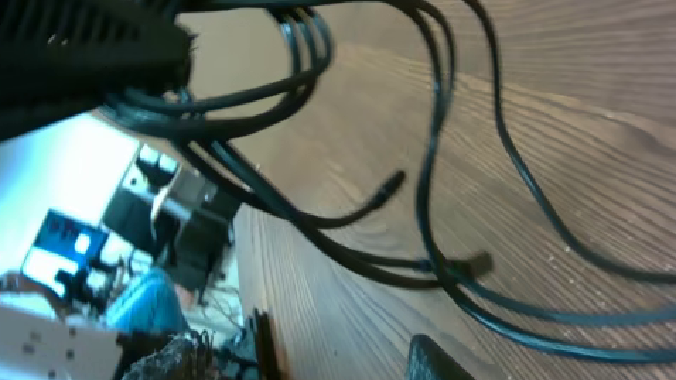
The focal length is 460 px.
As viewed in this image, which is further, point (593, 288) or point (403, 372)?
point (403, 372)

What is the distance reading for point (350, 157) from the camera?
0.59 meters

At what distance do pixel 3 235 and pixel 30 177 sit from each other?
488 millimetres

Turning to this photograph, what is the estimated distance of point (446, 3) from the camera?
55.6 centimetres

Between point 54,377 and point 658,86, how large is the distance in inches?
17.80

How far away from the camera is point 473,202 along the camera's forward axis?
0.36 m

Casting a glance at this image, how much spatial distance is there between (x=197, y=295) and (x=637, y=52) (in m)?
3.74

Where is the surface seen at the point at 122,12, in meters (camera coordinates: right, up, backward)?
(-0.069, 0.057, -0.144)

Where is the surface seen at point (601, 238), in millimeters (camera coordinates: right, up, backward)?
(144, -26, -257)

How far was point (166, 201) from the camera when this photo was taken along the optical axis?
11.731ft

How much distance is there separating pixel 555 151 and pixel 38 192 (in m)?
3.88

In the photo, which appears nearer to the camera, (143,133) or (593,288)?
(143,133)

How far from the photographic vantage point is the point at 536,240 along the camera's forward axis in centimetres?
29.2

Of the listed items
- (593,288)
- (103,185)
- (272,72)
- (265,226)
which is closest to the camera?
(593,288)

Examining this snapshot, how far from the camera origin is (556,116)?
0.33 metres

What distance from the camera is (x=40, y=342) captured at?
34.0 cm

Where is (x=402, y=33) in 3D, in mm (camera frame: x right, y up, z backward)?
(87, 214, -631)

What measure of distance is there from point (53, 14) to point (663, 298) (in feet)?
0.89

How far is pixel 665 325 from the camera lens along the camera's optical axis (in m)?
0.21

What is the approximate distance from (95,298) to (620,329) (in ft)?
9.14

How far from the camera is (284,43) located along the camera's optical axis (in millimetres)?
866

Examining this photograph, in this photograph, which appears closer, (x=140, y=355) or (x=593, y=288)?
(x=593, y=288)

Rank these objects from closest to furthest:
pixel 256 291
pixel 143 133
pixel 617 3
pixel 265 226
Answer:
1. pixel 143 133
2. pixel 617 3
3. pixel 256 291
4. pixel 265 226
